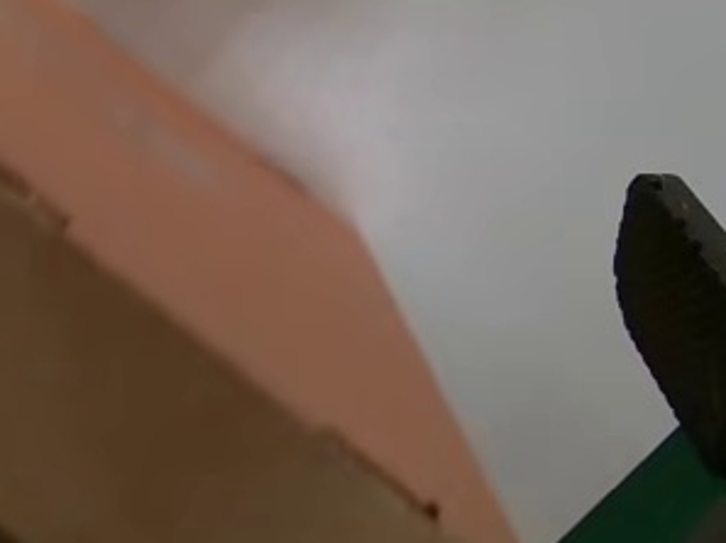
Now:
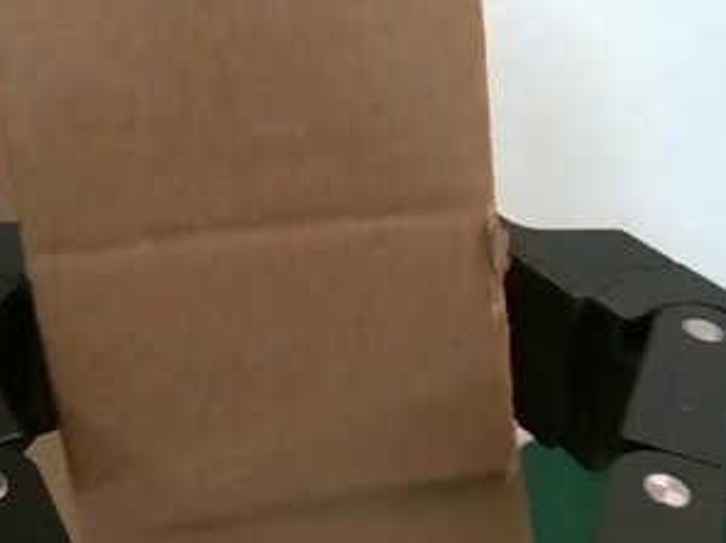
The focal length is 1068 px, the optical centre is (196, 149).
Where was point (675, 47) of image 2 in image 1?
[595, 131]
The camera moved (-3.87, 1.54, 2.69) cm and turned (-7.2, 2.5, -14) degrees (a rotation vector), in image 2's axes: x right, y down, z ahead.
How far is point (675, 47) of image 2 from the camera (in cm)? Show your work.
In image 1: (595, 131)
Lens distortion: small
Corrected for the turn = (595, 131) rotated by (7.2, -2.5, 14) degrees = (554, 89)
Disparity in x = 554 - 675 = -121 px
Pixels from centre = 554 - 196 = 358 px
Depth = (focal length · move right - pixels from centre · move ahead) / disparity = (1068 · (-3.87) - 358 · 2.69) / (-121) = (-4133.16 - 963.02) / (-121) = -5096.18 / (-121) = 42.1 cm
